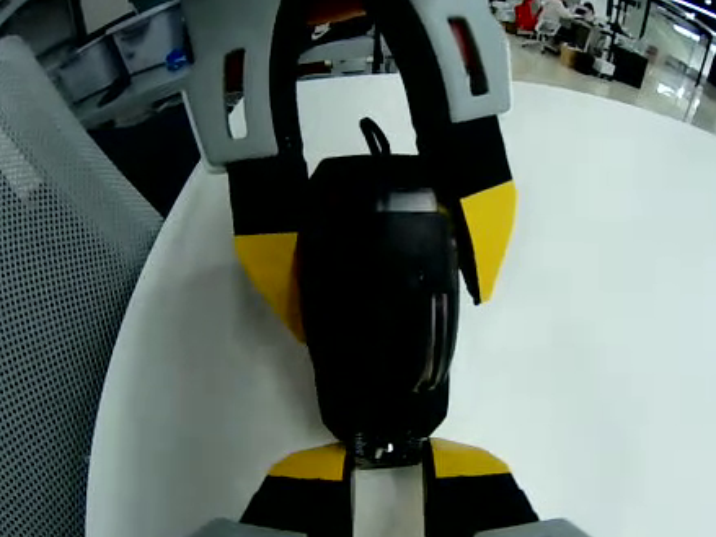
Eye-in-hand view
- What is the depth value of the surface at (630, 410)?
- 11.8 cm
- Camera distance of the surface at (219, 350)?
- 15.7 cm
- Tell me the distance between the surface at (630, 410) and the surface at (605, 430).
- 2.0 cm
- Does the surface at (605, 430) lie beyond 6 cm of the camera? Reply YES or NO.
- YES
